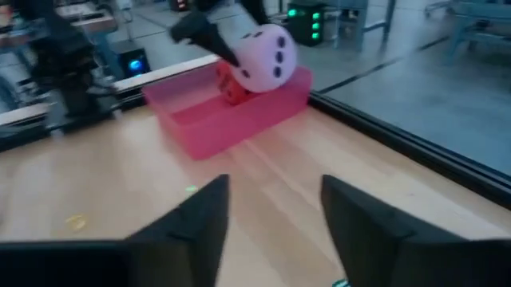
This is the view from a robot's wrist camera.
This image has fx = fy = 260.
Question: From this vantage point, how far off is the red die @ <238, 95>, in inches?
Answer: 18.3 in

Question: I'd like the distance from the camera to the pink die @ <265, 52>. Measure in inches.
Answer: 14.9 in

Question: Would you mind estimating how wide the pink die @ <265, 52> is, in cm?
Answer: 10.6 cm

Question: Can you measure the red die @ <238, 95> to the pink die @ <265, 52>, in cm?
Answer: 10.9 cm

